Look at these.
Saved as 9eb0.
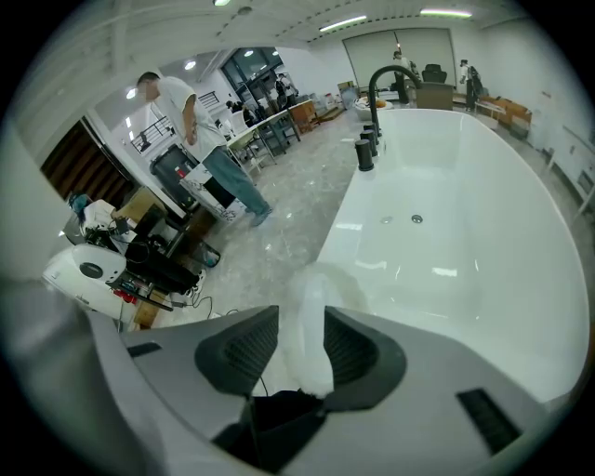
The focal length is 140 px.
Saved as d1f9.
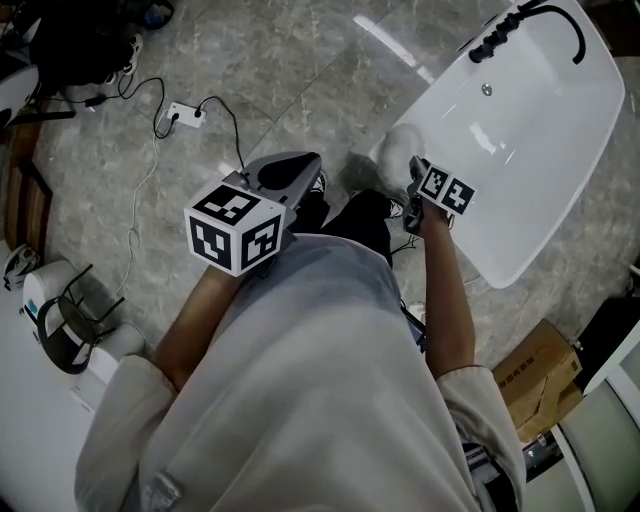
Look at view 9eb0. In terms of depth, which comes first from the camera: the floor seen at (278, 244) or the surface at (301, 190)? The floor seen at (278, 244)
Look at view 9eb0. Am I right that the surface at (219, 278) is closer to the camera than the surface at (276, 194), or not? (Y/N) Y
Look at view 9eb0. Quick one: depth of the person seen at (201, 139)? 0.81m
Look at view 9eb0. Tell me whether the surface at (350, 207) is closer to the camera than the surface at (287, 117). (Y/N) Y
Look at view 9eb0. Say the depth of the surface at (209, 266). 1.37m
